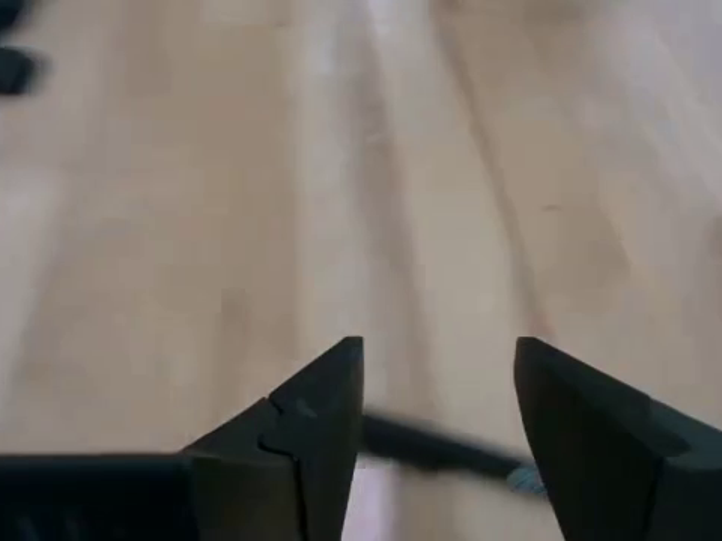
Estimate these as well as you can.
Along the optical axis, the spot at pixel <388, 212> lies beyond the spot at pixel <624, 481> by 14.6 centimetres.
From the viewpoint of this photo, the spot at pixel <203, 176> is 21.2 centimetres away.
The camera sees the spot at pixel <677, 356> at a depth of 18.0 centimetres.
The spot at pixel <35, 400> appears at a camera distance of 15.9 centimetres.
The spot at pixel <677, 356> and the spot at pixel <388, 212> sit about 12.8 centimetres from each other.
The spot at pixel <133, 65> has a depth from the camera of 24.7 centimetres.
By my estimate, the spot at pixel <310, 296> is 18.5 centimetres from the camera.
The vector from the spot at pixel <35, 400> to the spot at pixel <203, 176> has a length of 10.3 centimetres.
